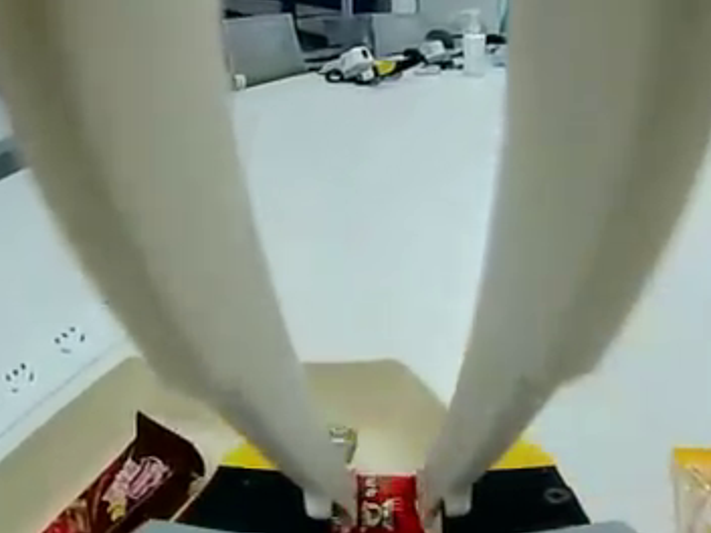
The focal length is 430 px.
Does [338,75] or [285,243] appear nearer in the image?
[285,243]

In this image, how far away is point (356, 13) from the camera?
3.105 metres

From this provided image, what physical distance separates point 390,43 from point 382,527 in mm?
2997

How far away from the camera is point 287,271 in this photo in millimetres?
265

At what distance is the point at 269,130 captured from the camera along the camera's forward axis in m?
0.587

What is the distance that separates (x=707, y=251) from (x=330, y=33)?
3278 mm

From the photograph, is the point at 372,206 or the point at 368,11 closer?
the point at 372,206

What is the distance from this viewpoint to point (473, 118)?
595mm

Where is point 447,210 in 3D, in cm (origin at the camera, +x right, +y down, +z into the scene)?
(7.2, -4.3, 32.7)

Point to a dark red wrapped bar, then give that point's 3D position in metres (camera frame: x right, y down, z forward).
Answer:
(104, 501), at (-0.087, 0.081, 0.111)

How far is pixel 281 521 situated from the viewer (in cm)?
7.1

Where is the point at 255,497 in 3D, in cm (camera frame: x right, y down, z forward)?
(-2.1, 4.8, 7.7)

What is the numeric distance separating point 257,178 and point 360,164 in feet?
0.348

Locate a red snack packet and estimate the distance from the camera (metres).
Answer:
[386, 521], 0.098 metres

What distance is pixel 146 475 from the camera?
0.122 metres

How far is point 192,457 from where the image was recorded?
13.0 centimetres

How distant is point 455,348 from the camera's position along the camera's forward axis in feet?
0.657

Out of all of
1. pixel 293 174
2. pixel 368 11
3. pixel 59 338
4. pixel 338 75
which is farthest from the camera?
pixel 368 11

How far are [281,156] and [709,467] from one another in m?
0.471
